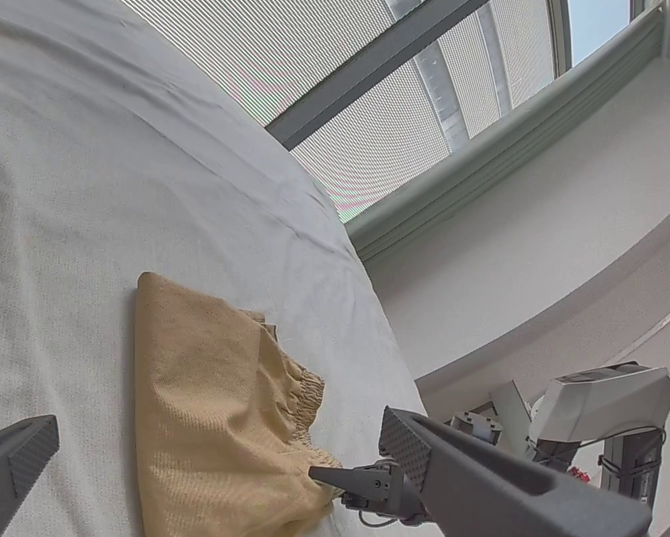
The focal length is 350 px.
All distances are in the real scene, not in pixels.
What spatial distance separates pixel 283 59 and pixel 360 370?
119.2 cm

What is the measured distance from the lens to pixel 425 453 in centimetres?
8.0

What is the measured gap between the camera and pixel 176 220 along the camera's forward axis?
401 mm

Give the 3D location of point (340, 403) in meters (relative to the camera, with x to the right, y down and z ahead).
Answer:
(0.016, 0.217, 0.561)

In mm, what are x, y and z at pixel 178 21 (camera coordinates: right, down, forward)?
(-480, -863, 942)

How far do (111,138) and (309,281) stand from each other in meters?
0.487

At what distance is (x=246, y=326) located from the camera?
331mm

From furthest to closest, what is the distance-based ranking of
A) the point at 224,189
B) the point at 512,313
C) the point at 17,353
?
the point at 512,313
the point at 224,189
the point at 17,353

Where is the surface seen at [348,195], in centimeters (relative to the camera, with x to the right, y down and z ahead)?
(7.8, -38.9, 188.5)

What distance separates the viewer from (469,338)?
198.9cm

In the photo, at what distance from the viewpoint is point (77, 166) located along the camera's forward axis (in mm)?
279

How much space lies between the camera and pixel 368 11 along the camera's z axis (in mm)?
1242

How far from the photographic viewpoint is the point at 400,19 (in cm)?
133.0

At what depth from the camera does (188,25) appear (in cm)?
97.2

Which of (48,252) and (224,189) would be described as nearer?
(48,252)

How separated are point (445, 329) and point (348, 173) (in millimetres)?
1033

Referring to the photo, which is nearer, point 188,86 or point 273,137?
point 188,86

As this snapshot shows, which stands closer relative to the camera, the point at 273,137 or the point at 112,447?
the point at 112,447

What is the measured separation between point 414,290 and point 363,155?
0.881 meters

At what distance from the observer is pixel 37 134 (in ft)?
0.789

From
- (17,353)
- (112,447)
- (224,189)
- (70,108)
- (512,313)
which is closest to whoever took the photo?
(17,353)

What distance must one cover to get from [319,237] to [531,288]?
4.827 feet

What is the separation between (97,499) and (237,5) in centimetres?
137.7
